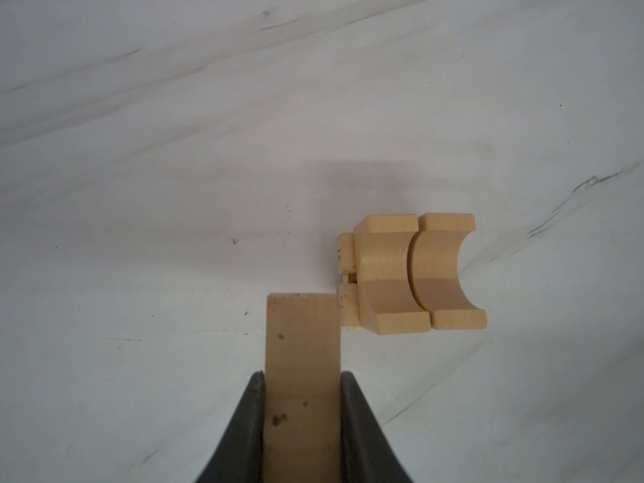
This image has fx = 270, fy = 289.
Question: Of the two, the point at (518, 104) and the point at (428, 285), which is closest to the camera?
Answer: The point at (428, 285)

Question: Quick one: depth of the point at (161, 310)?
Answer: 7.6 inches

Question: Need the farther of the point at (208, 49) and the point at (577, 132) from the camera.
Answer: The point at (577, 132)

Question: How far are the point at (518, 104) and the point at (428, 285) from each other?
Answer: 8.6 inches

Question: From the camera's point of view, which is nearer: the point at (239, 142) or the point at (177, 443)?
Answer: The point at (177, 443)

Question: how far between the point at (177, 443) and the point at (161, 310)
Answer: 3.4 inches

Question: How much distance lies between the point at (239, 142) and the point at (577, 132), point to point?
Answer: 12.6 inches

